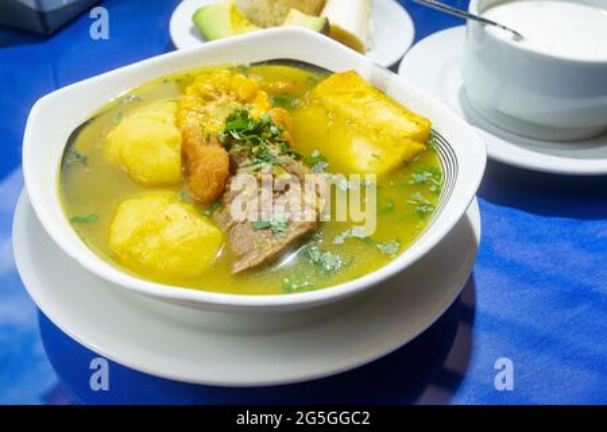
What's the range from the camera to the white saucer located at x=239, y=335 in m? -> 0.409 metres.
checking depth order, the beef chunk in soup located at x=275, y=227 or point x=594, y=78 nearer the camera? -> The beef chunk in soup located at x=275, y=227.
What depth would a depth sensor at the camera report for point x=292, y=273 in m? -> 0.432 metres.
